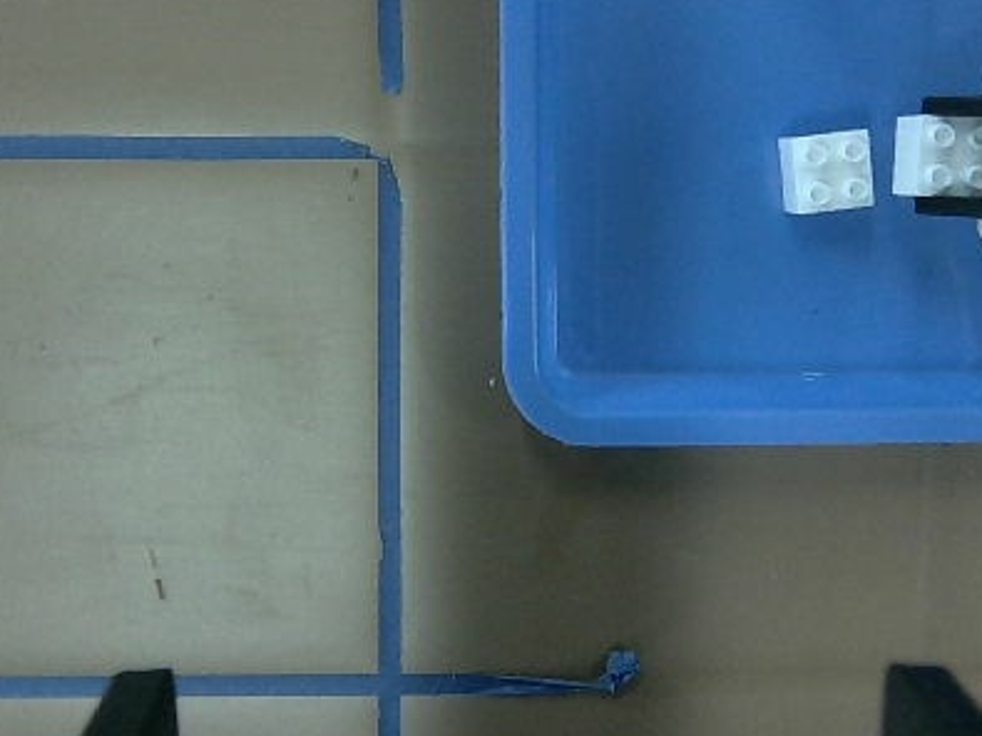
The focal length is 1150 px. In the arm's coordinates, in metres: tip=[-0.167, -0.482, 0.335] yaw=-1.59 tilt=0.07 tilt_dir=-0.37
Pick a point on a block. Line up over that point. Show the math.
Block: at (824, 167)
Where the gripper would land: (464, 357)
Gap right in the picture ≈ 0.150 m
Gap up in the picture ≈ 0.079 m
Picture right, in the arm's axes = (cos(yaw), sin(yaw)) = (cos(-1.59), sin(-1.59)) = (-0.019, -1.000)
Picture up, in the arm's axes = (-sin(yaw), cos(yaw)) = (1.000, -0.019)
Move = gap right × picture right + gap up × picture up = 0.150 × (-0.019, -1.000) + 0.079 × (1.000, -0.019) = (0.076, -0.152) m
Goal = tip + move = (-0.167, -0.482) + (0.076, -0.152) = (-0.091, -0.634) m
Length of the move = √(0.076² + (-0.152)²) = 0.170 m
Lined up before moving (within 0.02 m)? 0.170 ≥ 0.02, so no
